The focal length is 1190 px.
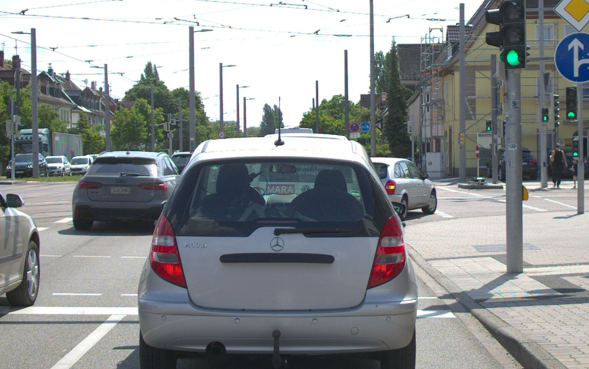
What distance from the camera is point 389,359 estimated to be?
690 cm

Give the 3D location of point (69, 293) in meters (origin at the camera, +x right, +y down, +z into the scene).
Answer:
(-2.29, 1.10, 12.09)

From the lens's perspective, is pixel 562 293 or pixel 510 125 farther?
pixel 510 125

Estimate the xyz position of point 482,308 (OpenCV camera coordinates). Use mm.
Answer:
(1762, 1155, 11088)

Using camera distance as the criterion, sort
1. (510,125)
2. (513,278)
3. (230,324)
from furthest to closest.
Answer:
1. (510,125)
2. (513,278)
3. (230,324)

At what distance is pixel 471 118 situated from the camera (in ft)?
200

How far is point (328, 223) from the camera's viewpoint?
270 inches

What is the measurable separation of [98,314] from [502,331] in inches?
141

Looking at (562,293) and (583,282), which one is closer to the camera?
(562,293)

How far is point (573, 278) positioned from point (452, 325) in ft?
12.0

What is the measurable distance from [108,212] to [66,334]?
11456 millimetres

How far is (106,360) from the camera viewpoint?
8398 millimetres

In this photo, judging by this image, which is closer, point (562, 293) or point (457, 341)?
point (457, 341)

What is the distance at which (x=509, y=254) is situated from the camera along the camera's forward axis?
16744 mm

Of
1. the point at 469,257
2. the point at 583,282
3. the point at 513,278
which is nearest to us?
the point at 583,282

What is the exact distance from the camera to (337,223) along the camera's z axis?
683 cm

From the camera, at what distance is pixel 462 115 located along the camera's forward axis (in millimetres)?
68347

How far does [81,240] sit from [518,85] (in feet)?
165

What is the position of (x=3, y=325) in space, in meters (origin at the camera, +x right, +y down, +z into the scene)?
(-2.44, 1.18, 9.96)

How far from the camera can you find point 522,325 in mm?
9696

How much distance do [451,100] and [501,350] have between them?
207ft

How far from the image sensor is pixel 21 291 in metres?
10.5

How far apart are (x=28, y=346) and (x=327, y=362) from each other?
3116 mm
